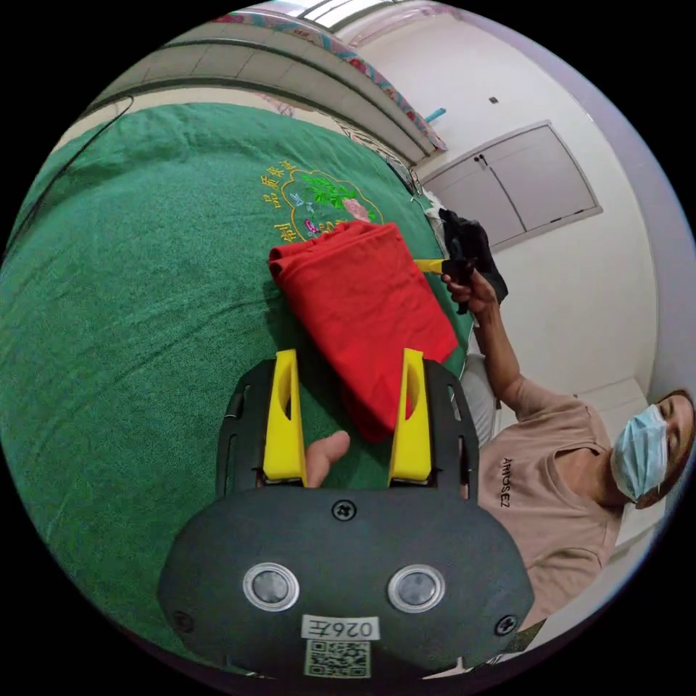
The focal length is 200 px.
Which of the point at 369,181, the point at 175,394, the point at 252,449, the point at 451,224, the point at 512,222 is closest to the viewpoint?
the point at 252,449

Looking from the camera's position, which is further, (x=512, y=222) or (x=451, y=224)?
(x=512, y=222)

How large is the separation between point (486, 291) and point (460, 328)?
20.6 centimetres

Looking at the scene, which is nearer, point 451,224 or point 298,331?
point 298,331

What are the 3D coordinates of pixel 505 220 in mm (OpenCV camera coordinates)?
(1701, -1467, 1552)

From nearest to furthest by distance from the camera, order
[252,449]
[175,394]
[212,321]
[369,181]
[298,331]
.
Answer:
1. [252,449]
2. [175,394]
3. [212,321]
4. [298,331]
5. [369,181]

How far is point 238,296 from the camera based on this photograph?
15.4cm

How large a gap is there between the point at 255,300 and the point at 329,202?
23.3 centimetres

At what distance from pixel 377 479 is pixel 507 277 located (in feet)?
8.755

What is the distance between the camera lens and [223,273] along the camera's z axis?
14.8 centimetres

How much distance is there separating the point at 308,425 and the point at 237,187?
0.917ft

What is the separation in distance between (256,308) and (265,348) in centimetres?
3.6

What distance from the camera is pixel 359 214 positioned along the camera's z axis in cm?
32.4

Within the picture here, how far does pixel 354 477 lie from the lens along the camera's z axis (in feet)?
0.629

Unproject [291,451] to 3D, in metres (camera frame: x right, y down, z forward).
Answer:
(-0.022, 0.036, 0.069)

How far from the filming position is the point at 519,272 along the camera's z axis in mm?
1761

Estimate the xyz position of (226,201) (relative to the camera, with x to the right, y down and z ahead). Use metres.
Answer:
(-0.135, -0.166, 0.161)

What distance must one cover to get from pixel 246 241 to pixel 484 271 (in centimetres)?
82.9

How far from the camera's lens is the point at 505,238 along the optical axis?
166.6 centimetres

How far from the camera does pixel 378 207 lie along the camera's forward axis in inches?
15.09

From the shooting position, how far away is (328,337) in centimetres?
16.1

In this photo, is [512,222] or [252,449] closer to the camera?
[252,449]

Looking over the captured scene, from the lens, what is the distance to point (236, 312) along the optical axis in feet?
0.496
